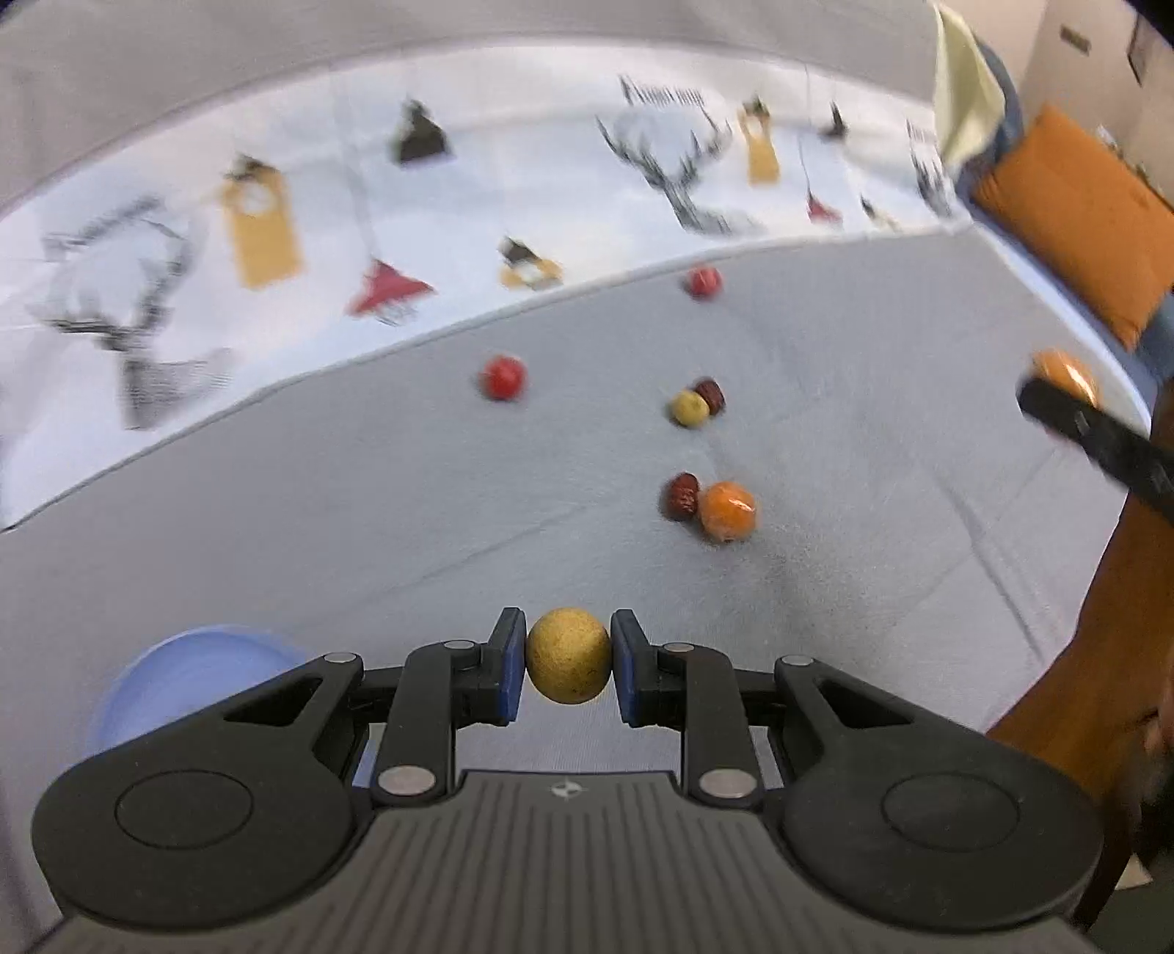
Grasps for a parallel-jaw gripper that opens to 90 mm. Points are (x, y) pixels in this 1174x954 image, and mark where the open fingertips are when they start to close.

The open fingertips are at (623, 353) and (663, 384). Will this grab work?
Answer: No

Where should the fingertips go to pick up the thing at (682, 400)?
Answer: [[674, 419], [724, 387]]

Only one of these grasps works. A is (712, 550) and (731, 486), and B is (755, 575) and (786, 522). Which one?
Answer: A

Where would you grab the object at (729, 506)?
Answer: [[691, 555], [736, 477]]

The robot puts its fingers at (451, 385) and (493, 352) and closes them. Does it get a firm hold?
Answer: No

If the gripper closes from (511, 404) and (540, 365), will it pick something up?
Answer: No

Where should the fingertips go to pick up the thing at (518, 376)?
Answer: [[471, 385], [539, 382]]

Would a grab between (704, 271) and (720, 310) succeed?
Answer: Yes

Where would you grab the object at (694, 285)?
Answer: [[671, 287], [736, 291]]

